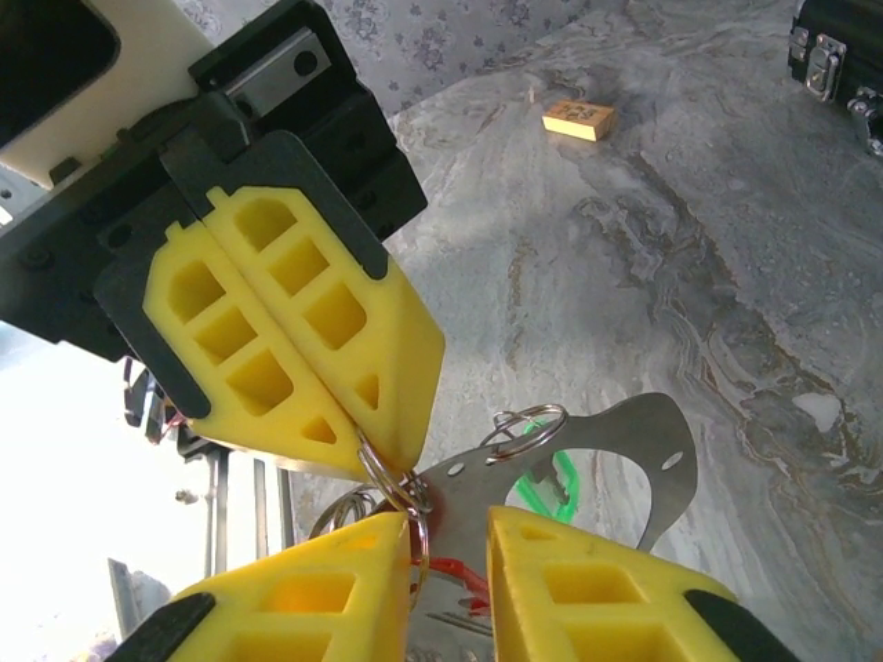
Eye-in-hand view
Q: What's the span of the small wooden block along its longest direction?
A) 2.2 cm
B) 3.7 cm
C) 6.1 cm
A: C
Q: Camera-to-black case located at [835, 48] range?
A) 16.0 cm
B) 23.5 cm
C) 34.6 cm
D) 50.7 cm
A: C
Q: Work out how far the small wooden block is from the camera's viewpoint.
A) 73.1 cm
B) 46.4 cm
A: B
